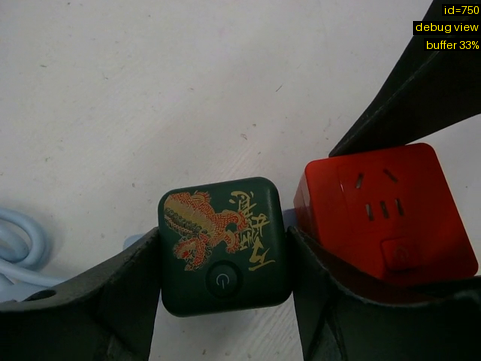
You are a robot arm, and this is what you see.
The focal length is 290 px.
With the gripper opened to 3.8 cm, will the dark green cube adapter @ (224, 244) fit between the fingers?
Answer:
No
